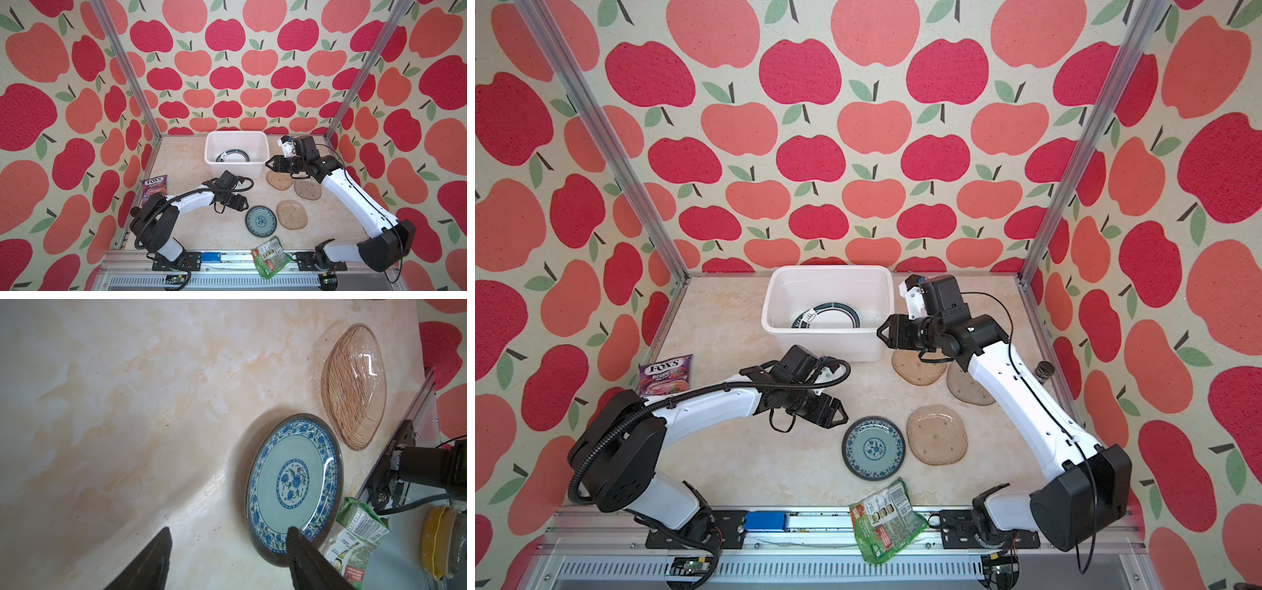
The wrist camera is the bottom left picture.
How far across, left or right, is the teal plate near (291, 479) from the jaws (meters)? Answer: right 0.072
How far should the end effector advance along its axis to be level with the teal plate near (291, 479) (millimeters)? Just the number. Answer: 87
